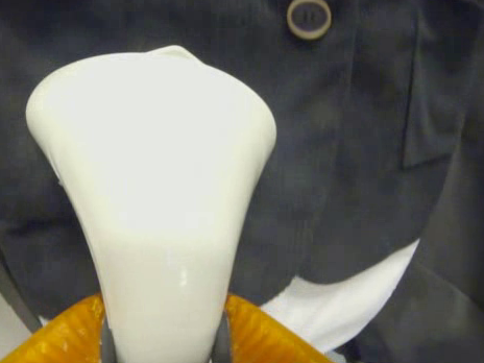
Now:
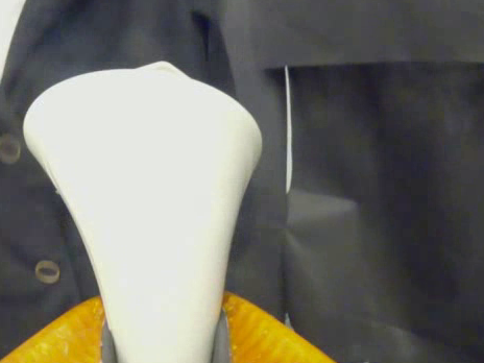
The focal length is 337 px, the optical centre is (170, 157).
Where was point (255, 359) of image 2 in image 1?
on the gripper
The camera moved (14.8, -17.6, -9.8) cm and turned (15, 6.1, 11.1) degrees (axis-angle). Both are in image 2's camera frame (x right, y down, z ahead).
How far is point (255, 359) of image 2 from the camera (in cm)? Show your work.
Same point in image 1: it moves with the camera, so can't triangulate
Depth: about 8.3 cm
